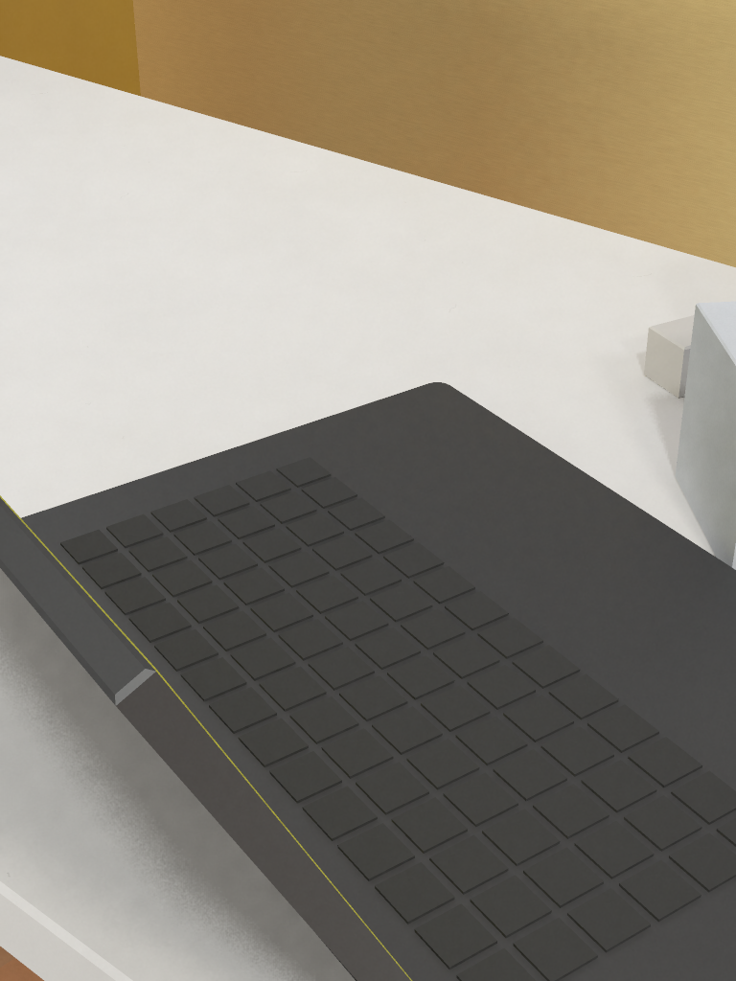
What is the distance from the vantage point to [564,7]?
121.9 cm

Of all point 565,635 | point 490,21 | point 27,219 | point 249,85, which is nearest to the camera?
point 565,635

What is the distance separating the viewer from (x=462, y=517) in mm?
593

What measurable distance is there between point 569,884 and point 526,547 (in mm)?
170

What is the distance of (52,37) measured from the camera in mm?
2560

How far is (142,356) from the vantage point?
28.97 inches

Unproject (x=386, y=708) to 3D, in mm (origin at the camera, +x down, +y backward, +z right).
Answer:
(70, -495, 6)

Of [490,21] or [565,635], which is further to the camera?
[490,21]

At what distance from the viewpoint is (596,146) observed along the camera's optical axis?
125.4 centimetres

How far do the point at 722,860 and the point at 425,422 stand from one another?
268mm

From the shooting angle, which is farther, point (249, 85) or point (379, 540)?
point (249, 85)

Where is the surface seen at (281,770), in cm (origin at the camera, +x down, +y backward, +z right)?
(8.6, -47.1, -2.7)

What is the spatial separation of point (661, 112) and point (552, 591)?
0.748m

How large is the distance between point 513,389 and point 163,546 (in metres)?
0.206

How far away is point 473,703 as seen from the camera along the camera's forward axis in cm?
49.7

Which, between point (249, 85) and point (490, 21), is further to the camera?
point (249, 85)

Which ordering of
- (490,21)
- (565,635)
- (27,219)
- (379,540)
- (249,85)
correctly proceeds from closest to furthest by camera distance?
(565,635), (379,540), (27,219), (490,21), (249,85)

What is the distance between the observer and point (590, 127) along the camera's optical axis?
1.250 meters

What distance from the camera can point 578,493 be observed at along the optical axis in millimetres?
607

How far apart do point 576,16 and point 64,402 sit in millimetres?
688

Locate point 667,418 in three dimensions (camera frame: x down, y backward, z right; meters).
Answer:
(-0.032, -0.683, 0.133)

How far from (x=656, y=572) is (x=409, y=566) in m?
0.090

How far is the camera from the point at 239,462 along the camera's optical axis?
629 mm
